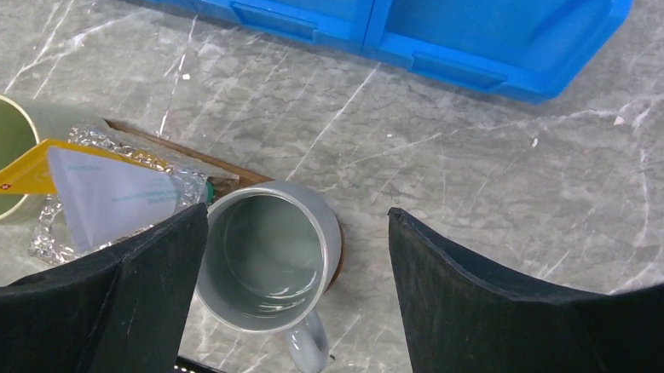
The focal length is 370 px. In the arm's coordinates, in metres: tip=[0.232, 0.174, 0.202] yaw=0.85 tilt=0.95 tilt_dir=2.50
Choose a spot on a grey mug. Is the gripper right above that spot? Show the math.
Grey mug: at (271, 258)
Spot straight below the gripper: (318, 206)
Offset right in the picture ≈ -0.045 m
Offset up in the picture ≈ -0.045 m
Picture right, in the arm's axes = (cos(yaw), sin(yaw)) = (cos(0.85), sin(0.85)) = (0.660, 0.751)
Picture up, in the arm's axes = (-sin(yaw), cos(yaw)) = (-0.751, 0.660)
Move = offset right × picture right + offset up × picture up = -0.045 × (0.660, 0.751) + (-0.045) × (-0.751, 0.660) = (0.004, -0.063) m
New position = tip + move = (0.232, 0.174) + (0.004, -0.063) = (0.236, 0.111) m
Distance to move = √(0.004² + (-0.063)²) = 0.063 m
Lined up (within 0.02 m)? 0.063 ≥ 0.02, so no
